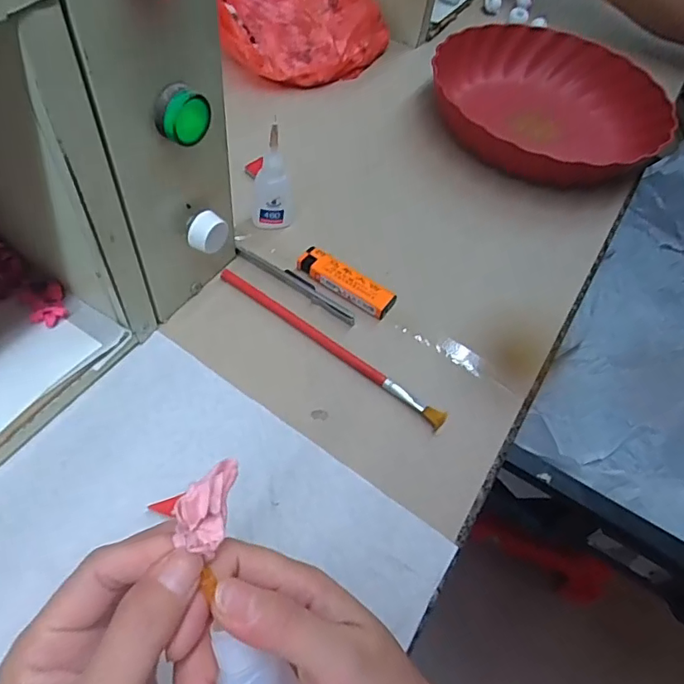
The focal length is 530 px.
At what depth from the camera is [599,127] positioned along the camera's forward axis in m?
0.574

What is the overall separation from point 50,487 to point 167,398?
82mm

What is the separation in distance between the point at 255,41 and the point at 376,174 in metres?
0.194

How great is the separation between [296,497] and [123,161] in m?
0.211

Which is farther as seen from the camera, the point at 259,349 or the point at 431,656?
the point at 431,656

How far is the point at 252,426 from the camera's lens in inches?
13.38

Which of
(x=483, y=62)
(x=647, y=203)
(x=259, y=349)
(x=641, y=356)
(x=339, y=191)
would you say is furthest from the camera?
(x=647, y=203)

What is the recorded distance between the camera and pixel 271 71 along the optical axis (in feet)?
1.763

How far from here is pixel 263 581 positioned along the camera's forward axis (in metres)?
0.200

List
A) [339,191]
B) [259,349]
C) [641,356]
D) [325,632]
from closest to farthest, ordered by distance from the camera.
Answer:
1. [325,632]
2. [259,349]
3. [339,191]
4. [641,356]

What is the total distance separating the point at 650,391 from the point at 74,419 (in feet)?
2.122

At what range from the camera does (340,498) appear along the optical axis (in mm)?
322

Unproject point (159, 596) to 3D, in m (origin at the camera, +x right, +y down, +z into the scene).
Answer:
(-0.058, 0.081, 0.169)

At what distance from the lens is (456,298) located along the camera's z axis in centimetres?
47.0

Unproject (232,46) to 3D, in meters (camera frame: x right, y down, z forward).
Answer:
(-0.112, -0.301, 0.542)

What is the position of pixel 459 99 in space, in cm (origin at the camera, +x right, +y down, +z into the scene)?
(12.7, -26.2, 57.3)

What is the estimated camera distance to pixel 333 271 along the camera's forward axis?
16.06 inches

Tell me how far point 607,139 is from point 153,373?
1.685ft

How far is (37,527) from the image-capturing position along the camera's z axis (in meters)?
0.296

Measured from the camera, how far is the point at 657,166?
755 millimetres

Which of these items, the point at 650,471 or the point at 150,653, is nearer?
the point at 150,653

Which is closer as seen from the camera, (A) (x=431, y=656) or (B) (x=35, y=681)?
(B) (x=35, y=681)

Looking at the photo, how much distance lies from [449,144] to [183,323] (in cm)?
30.8
